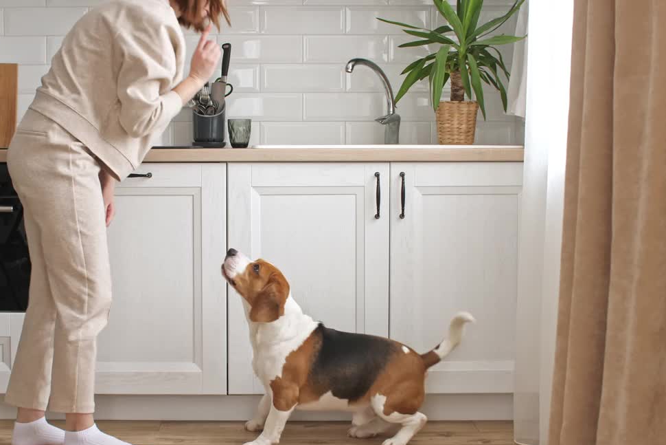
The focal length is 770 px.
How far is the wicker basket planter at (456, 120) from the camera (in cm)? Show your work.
Endpoints: (456, 101), (456, 145)
Actual size ≈ 15.7 cm
Apparent size = 145 − 101 = 44 px
Depth = focal length × actual size / apparent size = 770 × 15.7 / 44 = 274.8 cm
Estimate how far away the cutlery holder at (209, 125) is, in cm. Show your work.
Endpoints: (222, 108), (222, 147)
Actual size ≈ 13.8 cm
Apparent size = 147 − 108 = 39 px
Depth = focal length × actual size / apparent size = 770 × 13.8 / 39 = 272.5 cm
